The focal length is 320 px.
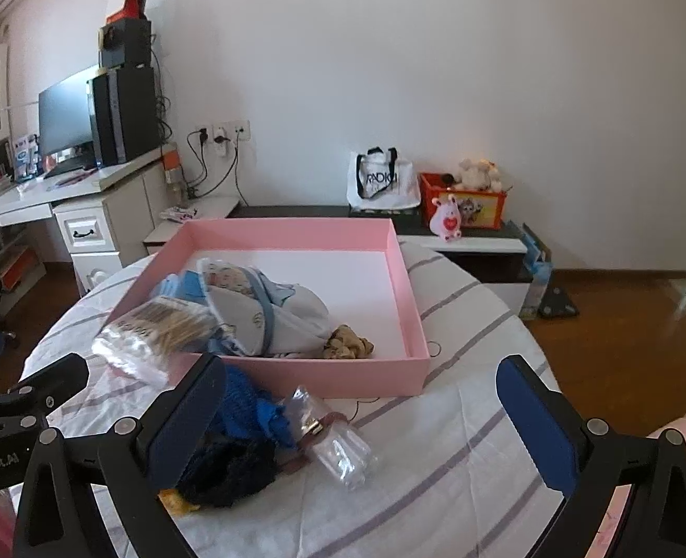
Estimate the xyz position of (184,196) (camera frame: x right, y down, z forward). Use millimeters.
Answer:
(-723, -366, 1305)

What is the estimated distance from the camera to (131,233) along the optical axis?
1015 mm

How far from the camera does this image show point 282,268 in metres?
0.391

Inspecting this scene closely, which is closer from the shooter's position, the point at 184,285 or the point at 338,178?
the point at 184,285

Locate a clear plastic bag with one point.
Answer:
(332, 441)

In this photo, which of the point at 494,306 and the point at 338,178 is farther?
the point at 338,178

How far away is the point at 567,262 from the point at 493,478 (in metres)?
1.828

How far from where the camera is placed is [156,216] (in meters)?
1.178

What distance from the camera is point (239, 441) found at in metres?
0.175

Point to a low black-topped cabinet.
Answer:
[311, 211]

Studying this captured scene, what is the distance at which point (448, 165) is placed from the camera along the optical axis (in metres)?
1.283

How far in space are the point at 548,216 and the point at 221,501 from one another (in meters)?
1.734

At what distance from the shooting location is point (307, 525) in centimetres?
15.4

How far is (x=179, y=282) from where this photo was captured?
29.2 cm

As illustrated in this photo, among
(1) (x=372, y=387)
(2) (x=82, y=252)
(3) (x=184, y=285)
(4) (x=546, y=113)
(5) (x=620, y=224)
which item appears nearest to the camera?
(1) (x=372, y=387)

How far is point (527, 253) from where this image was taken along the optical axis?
121.5 centimetres

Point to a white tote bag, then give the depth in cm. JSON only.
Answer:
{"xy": [379, 180], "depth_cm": 119.6}

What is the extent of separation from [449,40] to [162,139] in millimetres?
1292

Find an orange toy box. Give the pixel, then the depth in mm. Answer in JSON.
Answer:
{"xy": [463, 201], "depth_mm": 1163}

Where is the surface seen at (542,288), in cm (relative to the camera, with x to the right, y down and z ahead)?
(88.0, 4.9, 123.6)

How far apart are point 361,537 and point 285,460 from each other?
2.83 inches
